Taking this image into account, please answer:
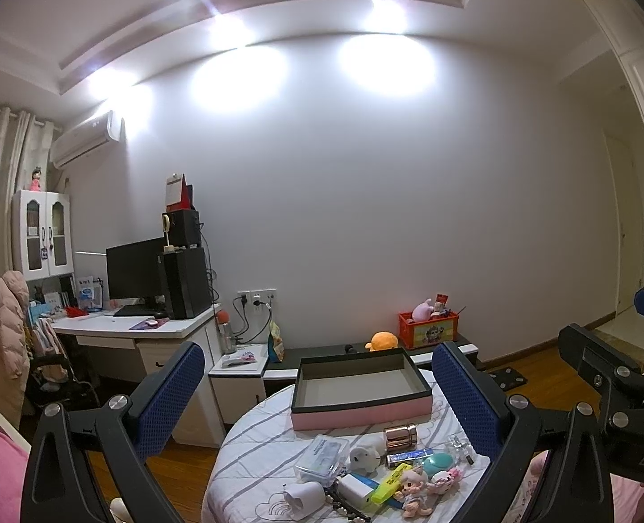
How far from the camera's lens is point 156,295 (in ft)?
4.787

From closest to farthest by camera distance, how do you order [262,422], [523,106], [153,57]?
[262,422] → [153,57] → [523,106]

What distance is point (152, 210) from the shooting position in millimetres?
1605

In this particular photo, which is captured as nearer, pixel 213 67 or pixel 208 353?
pixel 208 353

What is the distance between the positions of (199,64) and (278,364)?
7.130 ft

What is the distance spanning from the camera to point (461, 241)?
1.610m

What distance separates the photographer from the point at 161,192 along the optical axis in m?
1.594

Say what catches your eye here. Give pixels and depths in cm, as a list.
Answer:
- box (361, 387): 60.8 cm
- bench (251, 474): 33.9 cm

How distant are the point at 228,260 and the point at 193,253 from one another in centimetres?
25.8

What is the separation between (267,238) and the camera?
1610mm

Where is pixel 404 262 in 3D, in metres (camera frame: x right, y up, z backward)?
(0.500, -0.004, -1.620)

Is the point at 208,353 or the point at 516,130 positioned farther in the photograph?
the point at 516,130

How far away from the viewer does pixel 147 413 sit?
6.4cm

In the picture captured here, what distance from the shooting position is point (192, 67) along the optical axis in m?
1.522

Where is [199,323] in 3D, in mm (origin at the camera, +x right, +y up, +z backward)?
(-631, -322, -1300)

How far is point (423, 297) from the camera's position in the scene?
1.638 meters

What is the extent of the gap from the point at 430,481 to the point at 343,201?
1.479m

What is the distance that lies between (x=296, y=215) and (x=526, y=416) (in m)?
1.591
